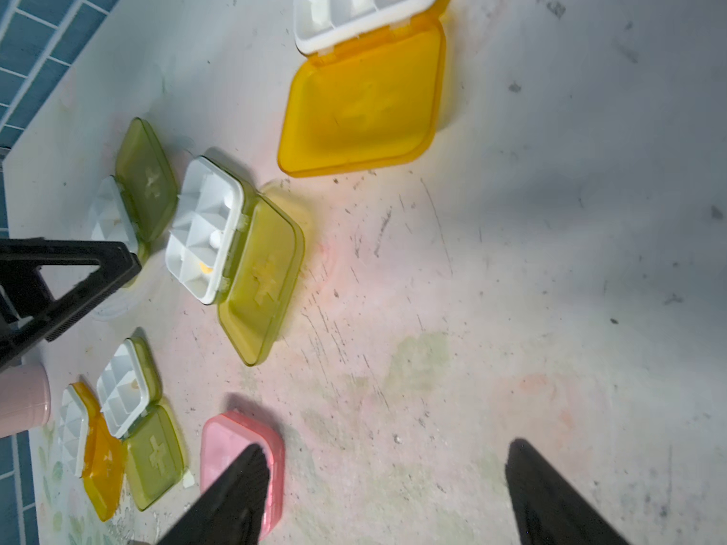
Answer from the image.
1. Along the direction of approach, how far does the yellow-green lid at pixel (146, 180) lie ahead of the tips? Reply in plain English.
It's 24.6 cm.
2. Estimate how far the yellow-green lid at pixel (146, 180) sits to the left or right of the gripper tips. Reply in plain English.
Roughly 22.3 cm to the left for the yellow-green lid at pixel (146, 180).
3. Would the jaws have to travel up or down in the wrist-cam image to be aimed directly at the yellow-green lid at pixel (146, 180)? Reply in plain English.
The answer is up.
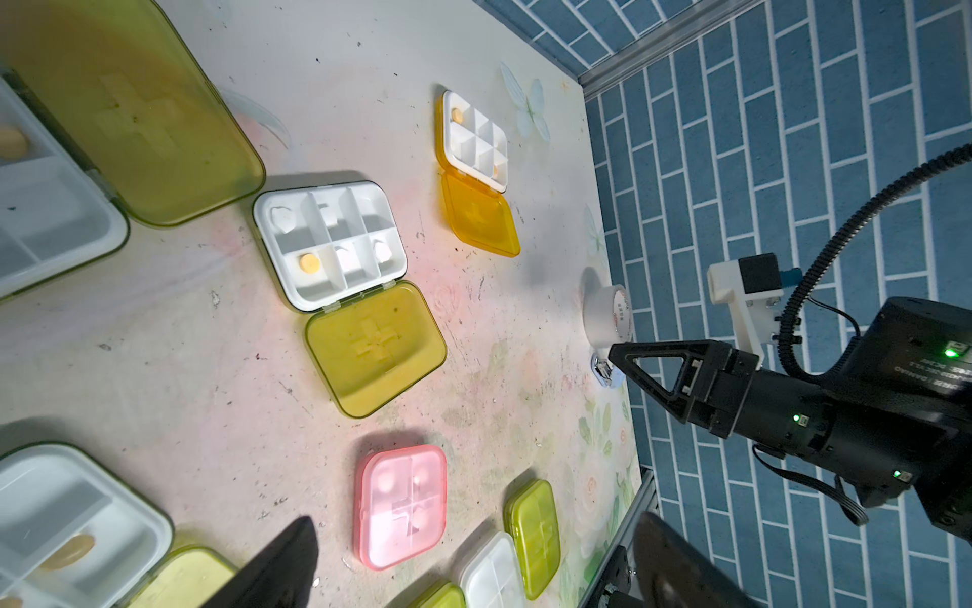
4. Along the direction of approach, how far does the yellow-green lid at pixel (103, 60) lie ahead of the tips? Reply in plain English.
It's 13.3 cm.
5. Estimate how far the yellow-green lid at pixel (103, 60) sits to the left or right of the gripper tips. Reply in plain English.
Roughly 17.3 cm to the left for the yellow-green lid at pixel (103, 60).
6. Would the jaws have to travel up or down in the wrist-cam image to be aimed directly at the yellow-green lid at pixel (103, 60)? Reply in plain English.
The answer is up.
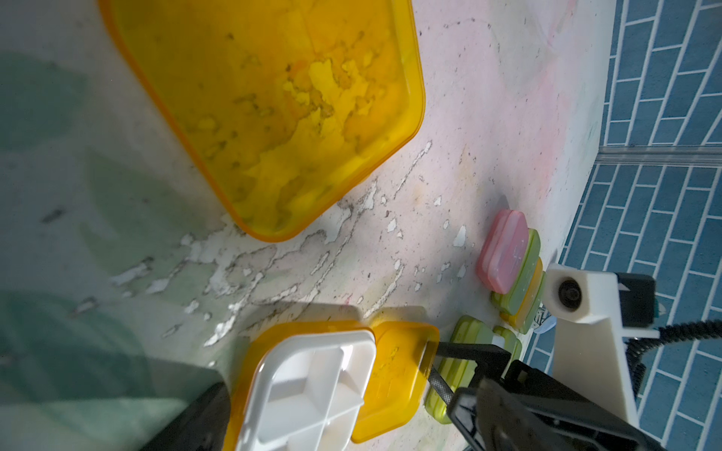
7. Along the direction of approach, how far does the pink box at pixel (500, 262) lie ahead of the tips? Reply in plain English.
It's 14.4 cm.
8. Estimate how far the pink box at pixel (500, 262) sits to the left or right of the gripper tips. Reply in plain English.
Roughly 14.1 cm to the right for the pink box at pixel (500, 262).
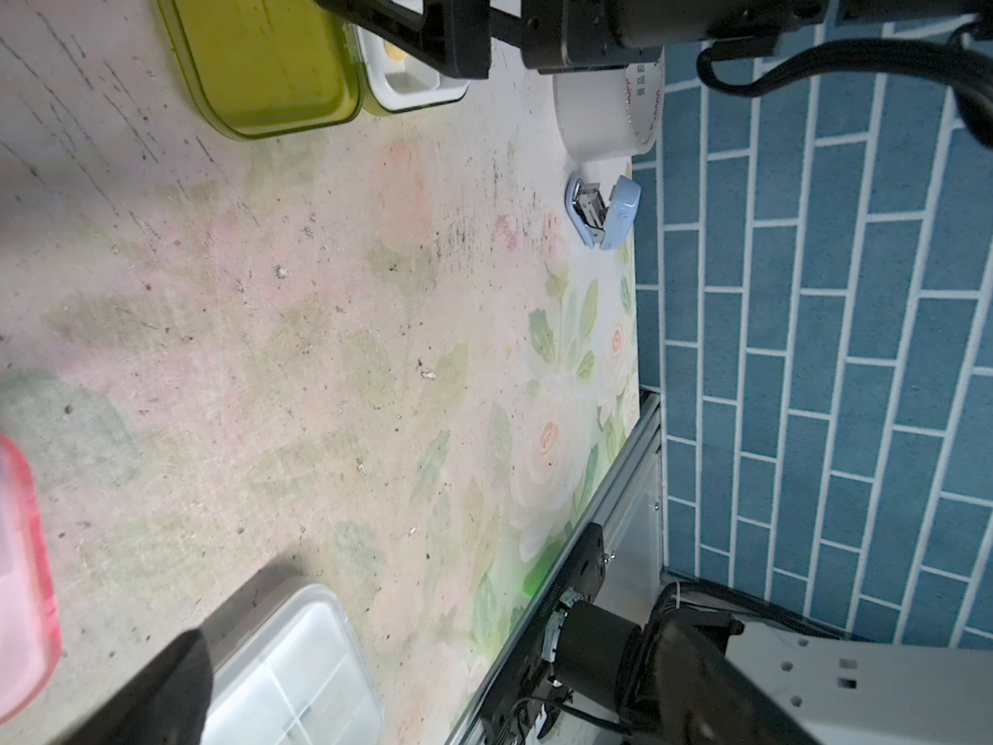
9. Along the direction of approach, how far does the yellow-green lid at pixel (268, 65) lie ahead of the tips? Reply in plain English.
It's 13.2 cm.
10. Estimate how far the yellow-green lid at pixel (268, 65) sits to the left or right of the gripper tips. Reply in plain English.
Roughly 5.8 cm to the left for the yellow-green lid at pixel (268, 65).
